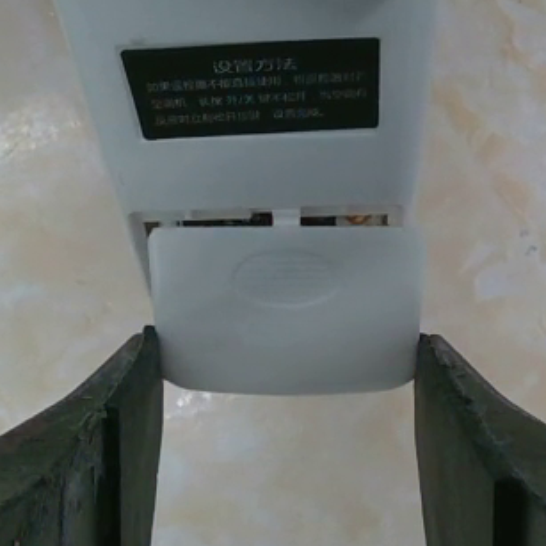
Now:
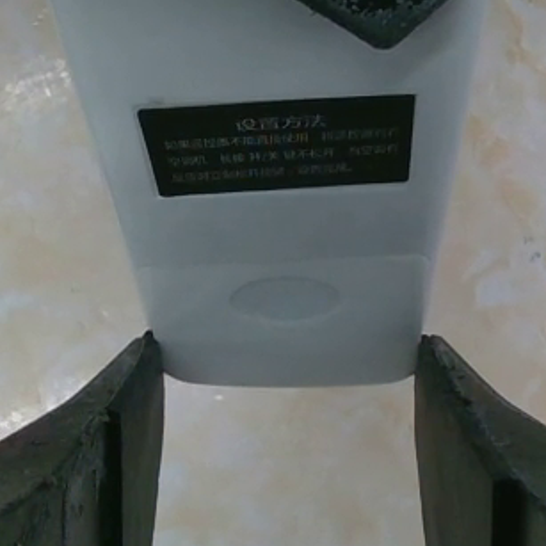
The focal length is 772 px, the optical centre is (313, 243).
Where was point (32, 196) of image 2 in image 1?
[42, 188]
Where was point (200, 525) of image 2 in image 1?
[204, 521]
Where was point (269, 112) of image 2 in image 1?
moved
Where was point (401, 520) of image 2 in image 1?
[404, 515]
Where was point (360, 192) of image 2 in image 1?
moved
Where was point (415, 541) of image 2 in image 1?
[419, 537]
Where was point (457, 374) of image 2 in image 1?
on the gripper
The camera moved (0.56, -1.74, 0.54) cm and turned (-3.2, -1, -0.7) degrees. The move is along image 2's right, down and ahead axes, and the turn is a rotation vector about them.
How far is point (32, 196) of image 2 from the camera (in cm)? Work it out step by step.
In image 1: (42, 188)
Lens distortion: small
With the camera's turn undone = (42, 188) rotated by (3.2, 1, 0.7) degrees = (57, 142)
Parallax in y = 142 - 196 = -54 px
Pixels from centre = 142 - 243 = -101 px
Depth = (focal length × move down - pixels from centre × move ahead) / parallax = (772 × (-1.74) - (-101) × 0.54) / (-54) = (-1343.28 - (-54.54)) / (-54) = -1288.74 / (-54) = 23.9 cm
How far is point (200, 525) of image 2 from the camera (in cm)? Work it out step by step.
In image 1: (204, 521)
Lens distortion: small
With the camera's turn undone = (204, 521) rotated by (3.2, 1, 0.7) degrees = (217, 471)
Parallax in y = 471 - 525 = -54 px
Pixels from centre = 471 - 243 = 228 px
Depth = (focal length × move down - pixels from centre × move ahead) / parallax = (772 × (-1.74) - 228 × 0.54) / (-54) = (-1343.28 - 123.12) / (-54) = -1466.4 / (-54) = 27.2 cm
